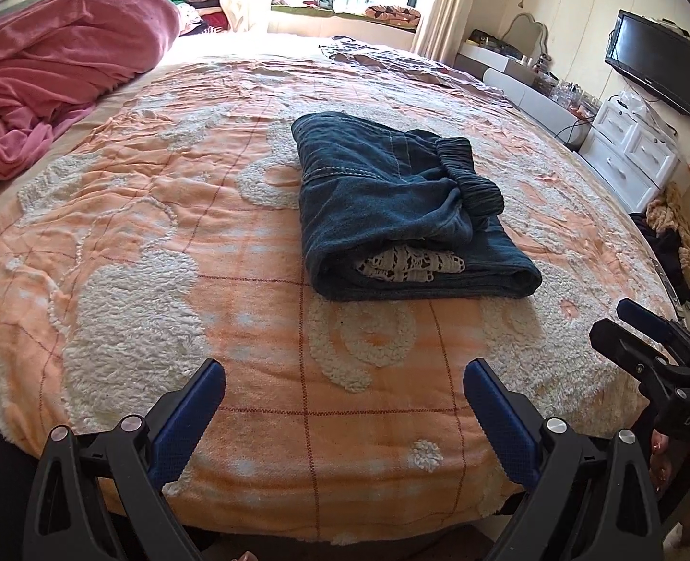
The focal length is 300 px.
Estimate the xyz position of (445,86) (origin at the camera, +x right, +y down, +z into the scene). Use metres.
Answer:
(0.320, -0.619, 0.754)

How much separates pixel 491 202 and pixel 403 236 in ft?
0.322

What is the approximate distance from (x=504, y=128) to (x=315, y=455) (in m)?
0.744

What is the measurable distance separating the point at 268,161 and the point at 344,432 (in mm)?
250

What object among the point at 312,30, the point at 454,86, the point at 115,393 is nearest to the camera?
the point at 115,393

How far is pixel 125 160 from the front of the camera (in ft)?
0.786

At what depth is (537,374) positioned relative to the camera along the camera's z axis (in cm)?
16.1

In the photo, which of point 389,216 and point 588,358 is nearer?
point 389,216

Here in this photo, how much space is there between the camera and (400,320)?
169 millimetres

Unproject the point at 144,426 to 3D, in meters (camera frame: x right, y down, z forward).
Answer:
(-0.055, 0.040, 0.060)

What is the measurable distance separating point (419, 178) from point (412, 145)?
5.5 cm

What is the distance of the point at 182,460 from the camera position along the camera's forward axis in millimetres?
67

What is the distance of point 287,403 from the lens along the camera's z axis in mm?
129

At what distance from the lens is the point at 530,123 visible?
0.738 meters

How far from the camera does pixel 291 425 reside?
0.123 metres

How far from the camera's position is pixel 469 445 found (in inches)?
5.18

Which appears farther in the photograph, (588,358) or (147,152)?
(147,152)
